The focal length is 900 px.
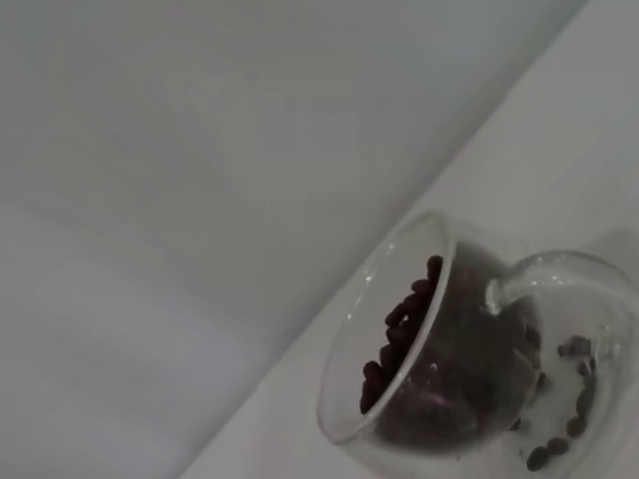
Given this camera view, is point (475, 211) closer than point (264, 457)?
Yes

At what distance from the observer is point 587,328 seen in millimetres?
301

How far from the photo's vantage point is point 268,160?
1.997 ft

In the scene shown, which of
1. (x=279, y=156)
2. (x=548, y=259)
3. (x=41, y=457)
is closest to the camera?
(x=548, y=259)

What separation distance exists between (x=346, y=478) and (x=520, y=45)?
0.267 metres

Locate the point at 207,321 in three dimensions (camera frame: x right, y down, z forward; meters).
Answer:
(-0.089, 0.065, 0.724)

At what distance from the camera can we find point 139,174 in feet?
2.064

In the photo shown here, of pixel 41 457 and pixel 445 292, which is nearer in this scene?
pixel 445 292

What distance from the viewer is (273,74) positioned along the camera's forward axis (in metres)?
0.564

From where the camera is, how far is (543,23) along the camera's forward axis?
51.9cm

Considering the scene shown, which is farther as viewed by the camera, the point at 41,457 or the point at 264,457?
the point at 41,457

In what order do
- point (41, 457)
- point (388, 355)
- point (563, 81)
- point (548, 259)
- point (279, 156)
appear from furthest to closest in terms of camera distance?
point (41, 457) > point (279, 156) > point (563, 81) > point (388, 355) > point (548, 259)

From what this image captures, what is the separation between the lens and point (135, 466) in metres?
0.872

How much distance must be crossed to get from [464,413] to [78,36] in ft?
1.245

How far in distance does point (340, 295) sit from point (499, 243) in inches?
9.06

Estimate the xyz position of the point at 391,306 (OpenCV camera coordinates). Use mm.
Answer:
(28, 26, 349)

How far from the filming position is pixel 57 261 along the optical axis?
695 mm

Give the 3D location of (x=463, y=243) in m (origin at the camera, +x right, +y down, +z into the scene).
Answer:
(0.047, 0.001, 0.294)

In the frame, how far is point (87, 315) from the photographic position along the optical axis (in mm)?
733

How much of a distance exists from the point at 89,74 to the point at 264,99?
0.358 ft

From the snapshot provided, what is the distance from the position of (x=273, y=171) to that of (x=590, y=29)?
0.233 meters

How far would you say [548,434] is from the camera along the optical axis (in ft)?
1.020

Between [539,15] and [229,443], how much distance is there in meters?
0.435
